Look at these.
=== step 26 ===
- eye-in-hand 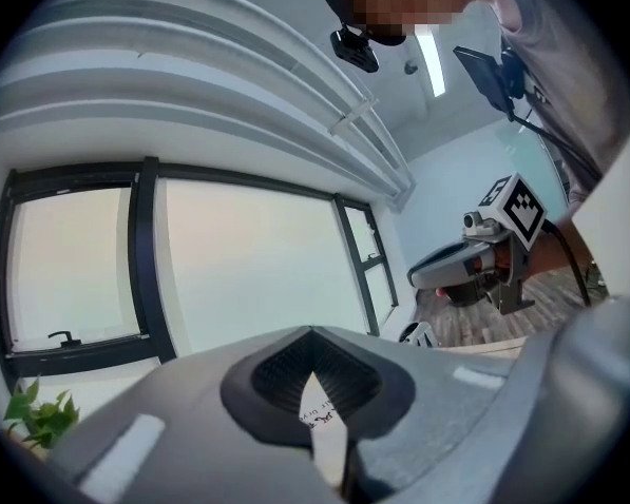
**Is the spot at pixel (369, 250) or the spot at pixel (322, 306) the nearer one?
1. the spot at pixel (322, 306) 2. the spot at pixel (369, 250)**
1

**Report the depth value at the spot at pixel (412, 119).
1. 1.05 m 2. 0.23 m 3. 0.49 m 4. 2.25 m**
4

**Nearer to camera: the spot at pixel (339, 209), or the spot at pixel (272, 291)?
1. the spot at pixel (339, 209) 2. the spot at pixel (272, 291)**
2

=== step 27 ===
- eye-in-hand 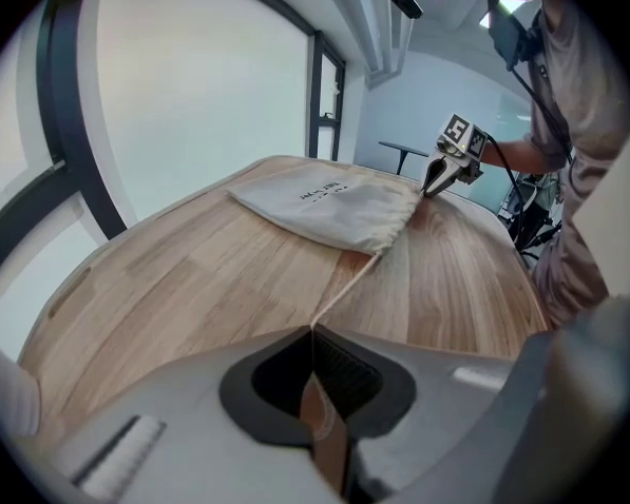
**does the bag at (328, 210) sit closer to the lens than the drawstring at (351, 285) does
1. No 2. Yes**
1

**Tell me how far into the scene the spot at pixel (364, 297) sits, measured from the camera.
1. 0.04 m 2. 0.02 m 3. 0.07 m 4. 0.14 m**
4

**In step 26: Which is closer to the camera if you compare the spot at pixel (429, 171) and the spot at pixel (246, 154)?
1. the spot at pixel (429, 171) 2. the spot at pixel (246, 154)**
2

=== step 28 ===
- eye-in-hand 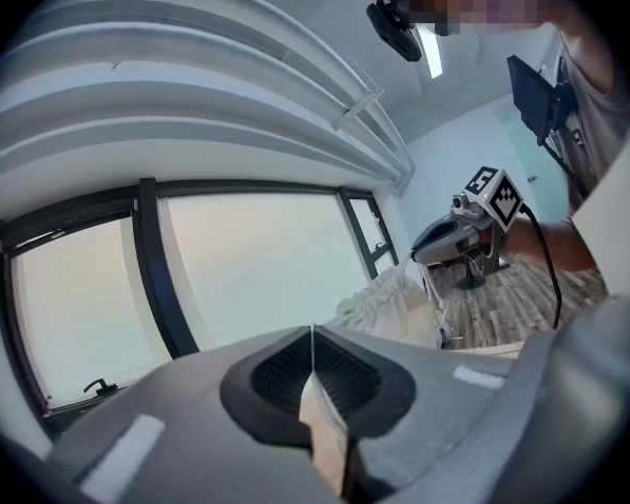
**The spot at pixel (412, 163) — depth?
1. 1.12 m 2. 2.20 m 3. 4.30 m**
2

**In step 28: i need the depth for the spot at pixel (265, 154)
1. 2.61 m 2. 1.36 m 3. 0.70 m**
3

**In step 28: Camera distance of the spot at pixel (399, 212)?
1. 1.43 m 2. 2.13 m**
2

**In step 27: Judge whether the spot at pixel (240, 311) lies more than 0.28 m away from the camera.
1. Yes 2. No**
2

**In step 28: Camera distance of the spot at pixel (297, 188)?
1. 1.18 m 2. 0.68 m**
1

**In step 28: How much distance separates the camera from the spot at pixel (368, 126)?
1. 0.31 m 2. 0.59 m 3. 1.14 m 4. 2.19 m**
3

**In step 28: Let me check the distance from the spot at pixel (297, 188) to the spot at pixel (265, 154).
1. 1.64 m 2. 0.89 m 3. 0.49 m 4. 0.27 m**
3

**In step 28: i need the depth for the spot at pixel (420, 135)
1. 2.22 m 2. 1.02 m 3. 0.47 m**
1

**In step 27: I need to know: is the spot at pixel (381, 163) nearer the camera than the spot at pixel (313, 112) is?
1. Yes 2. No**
2

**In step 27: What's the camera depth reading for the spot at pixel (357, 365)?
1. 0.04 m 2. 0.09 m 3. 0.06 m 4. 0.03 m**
3

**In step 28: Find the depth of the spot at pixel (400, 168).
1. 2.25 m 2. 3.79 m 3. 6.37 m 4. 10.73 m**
1

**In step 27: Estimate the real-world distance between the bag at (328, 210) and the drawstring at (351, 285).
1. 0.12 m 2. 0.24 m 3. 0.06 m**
1

